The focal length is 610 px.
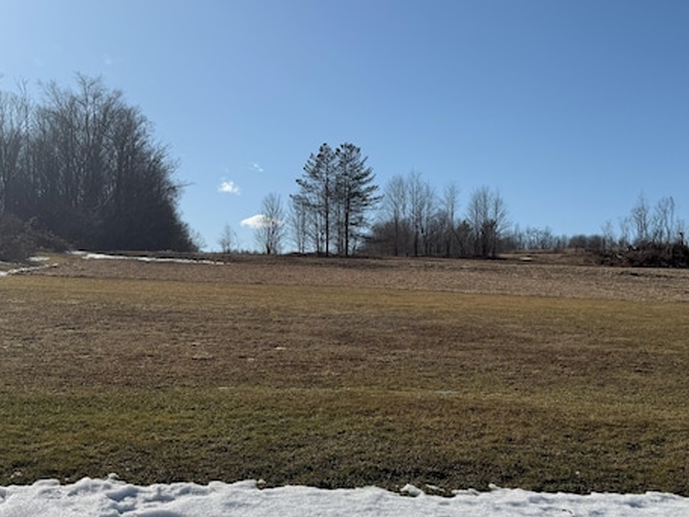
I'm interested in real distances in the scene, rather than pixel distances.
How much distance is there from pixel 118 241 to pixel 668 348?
55237 millimetres

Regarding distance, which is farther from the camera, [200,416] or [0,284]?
[0,284]

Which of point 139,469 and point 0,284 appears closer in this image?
point 139,469

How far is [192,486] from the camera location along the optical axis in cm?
399

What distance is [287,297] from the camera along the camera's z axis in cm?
1876

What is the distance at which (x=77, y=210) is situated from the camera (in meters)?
58.0

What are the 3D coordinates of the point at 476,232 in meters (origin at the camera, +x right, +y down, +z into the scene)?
(15.77, -3.14, 71.77)

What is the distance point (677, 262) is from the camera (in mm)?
45965

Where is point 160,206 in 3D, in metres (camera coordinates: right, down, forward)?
(-19.49, -5.53, 64.93)

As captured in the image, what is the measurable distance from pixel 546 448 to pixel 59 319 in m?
9.62

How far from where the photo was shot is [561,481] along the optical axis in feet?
14.4

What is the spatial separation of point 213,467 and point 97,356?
467cm

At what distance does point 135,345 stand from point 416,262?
3365 cm

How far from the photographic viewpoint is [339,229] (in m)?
59.5

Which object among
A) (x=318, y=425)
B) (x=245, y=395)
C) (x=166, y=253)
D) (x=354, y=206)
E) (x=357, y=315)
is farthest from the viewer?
(x=354, y=206)

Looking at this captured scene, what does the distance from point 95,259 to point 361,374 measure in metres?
32.2

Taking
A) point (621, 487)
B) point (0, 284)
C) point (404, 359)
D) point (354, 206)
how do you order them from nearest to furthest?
point (621, 487) < point (404, 359) < point (0, 284) < point (354, 206)

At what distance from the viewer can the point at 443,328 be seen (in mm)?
12405

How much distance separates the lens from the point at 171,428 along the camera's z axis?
5258 millimetres

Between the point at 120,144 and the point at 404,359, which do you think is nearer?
the point at 404,359

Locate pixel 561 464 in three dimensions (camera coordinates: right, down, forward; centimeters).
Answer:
(169, 161, 469)

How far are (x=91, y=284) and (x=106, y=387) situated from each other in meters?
15.0

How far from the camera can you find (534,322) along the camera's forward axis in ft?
44.8
